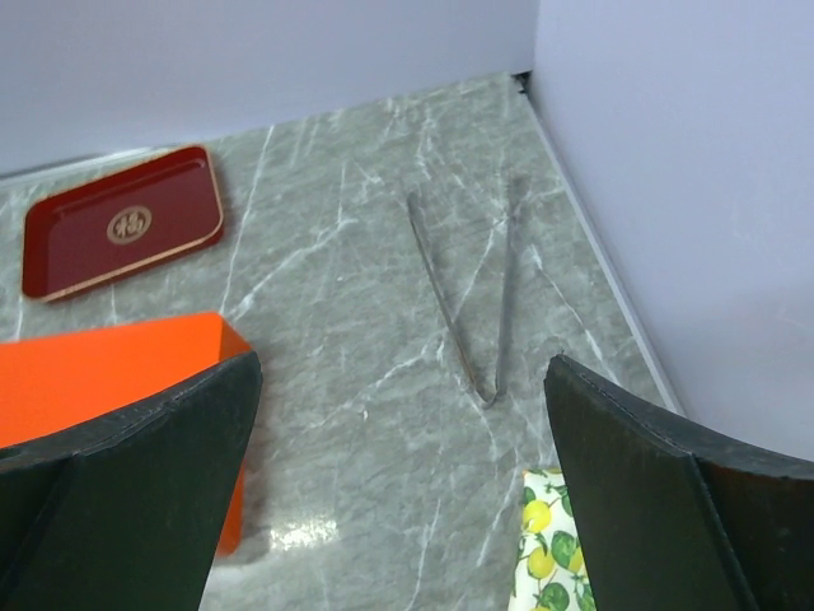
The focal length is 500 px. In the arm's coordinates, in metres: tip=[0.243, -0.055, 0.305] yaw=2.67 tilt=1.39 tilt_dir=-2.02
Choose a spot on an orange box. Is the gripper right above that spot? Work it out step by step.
Orange box: at (64, 381)
Spot straight below the gripper: (461, 503)
Offset right in the image ≈ -0.339 m
Offset up in the image ≈ 0.095 m
Image right, in the arm's axes = (cos(yaw), sin(yaw)) = (cos(2.67), sin(2.67)) = (-0.891, 0.454)
Image up, in the arm's axes = (-sin(yaw), cos(yaw)) = (-0.454, -0.891)
Move = offset right × image right + offset up × image up = -0.339 × (-0.891, 0.454) + 0.095 × (-0.454, -0.891) = (0.259, -0.239) m
New position = tip + move = (0.243, -0.055) + (0.259, -0.239) = (0.502, -0.294) m
Length of the move = √(0.259² + (-0.239)²) = 0.352 m
Lined up (within 0.02 m)? 0.352 ≥ 0.02, so no
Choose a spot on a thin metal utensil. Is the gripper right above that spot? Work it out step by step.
Thin metal utensil: at (490, 397)
Spot straight below the gripper: (461, 503)
Offset right in the image ≈ 0.029 m
Offset up in the image ≈ 0.090 m
Image right, in the arm's axes = (cos(yaw), sin(yaw)) = (cos(2.67), sin(2.67)) = (-0.891, 0.454)
Image up, in the arm's axes = (-sin(yaw), cos(yaw)) = (-0.454, -0.891)
Move = offset right × image right + offset up × image up = 0.029 × (-0.891, 0.454) + 0.090 × (-0.454, -0.891) = (-0.067, -0.067) m
New position = tip + move = (0.243, -0.055) + (-0.067, -0.067) = (0.176, -0.122) m
Length of the move = √((-0.067)² + (-0.067)²) = 0.095 m
Lined up (within 0.02 m)? 0.095 ≥ 0.02, so no
